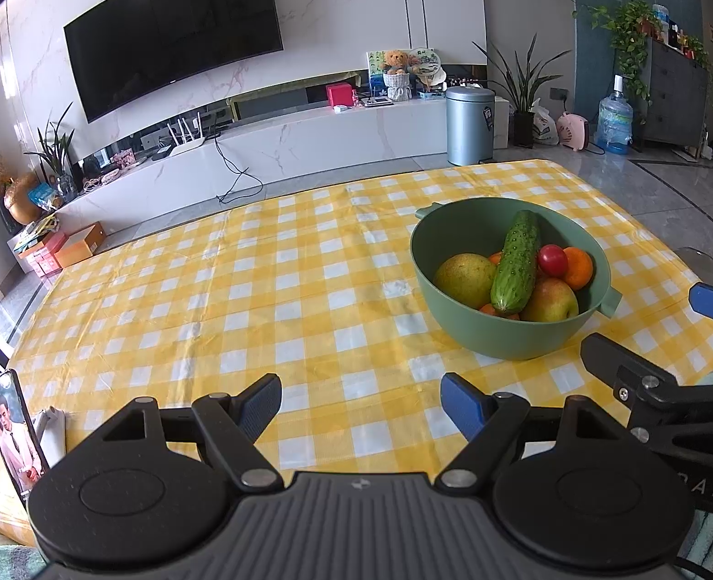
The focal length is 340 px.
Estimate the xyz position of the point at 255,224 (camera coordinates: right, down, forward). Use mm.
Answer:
(-170, -109, 547)

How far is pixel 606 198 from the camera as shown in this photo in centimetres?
50.6

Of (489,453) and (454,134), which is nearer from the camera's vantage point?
(489,453)

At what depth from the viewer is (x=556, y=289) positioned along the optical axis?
26.8 cm

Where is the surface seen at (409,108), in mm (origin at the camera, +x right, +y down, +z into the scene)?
(276, -953, 1597)

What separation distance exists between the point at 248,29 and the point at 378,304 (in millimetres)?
1728

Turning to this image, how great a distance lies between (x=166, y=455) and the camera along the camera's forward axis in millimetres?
60

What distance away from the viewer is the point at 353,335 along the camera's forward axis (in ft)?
1.13

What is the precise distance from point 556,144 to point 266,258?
2183mm

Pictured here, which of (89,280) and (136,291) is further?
(89,280)

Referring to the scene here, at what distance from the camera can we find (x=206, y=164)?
5.205 feet

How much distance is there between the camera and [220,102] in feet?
5.32

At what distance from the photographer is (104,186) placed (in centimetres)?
149.8

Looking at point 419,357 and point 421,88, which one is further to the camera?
point 421,88

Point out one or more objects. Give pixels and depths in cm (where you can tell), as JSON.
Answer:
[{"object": "phone", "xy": [14, 443]}, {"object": "checked cloth", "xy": [267, 303], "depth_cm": 39.7}]

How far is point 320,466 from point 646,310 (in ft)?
1.32

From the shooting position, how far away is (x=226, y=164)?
63.46 inches

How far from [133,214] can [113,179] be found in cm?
25.8
